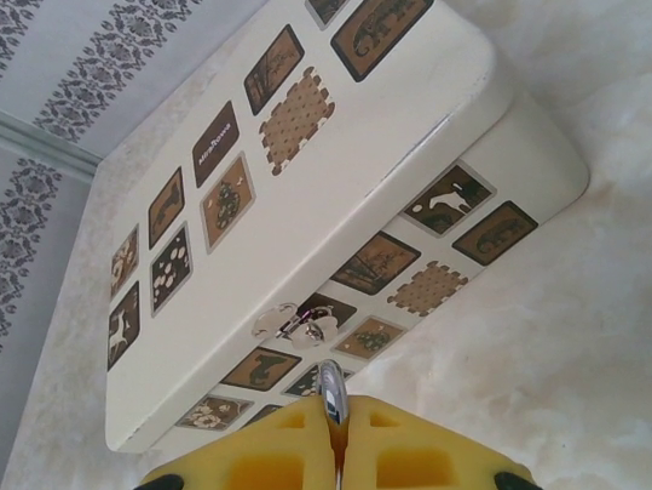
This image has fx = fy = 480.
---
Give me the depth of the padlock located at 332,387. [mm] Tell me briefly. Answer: 86 millimeters from the camera.
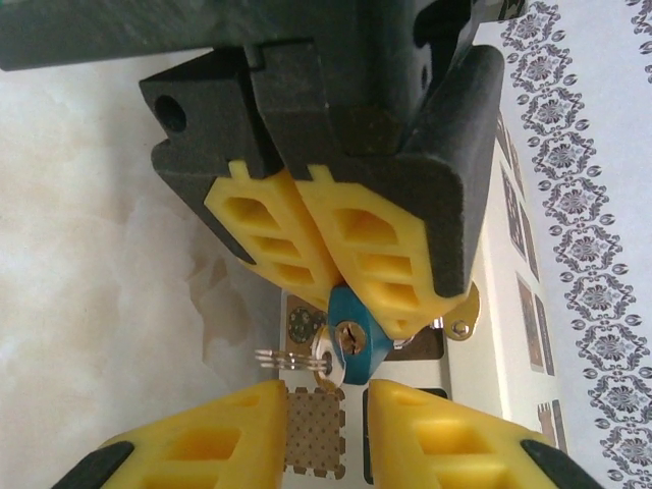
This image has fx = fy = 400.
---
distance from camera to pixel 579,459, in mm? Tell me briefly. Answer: The camera is 492 millimeters from pixel 579,459.
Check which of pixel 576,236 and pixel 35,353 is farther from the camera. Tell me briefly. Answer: pixel 576,236
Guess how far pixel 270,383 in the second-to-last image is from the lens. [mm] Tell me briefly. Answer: It's 224 millimeters away.
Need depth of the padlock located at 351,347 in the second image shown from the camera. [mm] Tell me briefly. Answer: It's about 96 millimeters away.
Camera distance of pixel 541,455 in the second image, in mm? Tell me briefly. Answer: Looks like 60 millimeters.
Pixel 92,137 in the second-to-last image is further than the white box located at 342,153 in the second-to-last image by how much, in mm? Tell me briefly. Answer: By about 629 millimeters.
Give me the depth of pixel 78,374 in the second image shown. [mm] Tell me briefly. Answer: 133 millimeters, roughly.
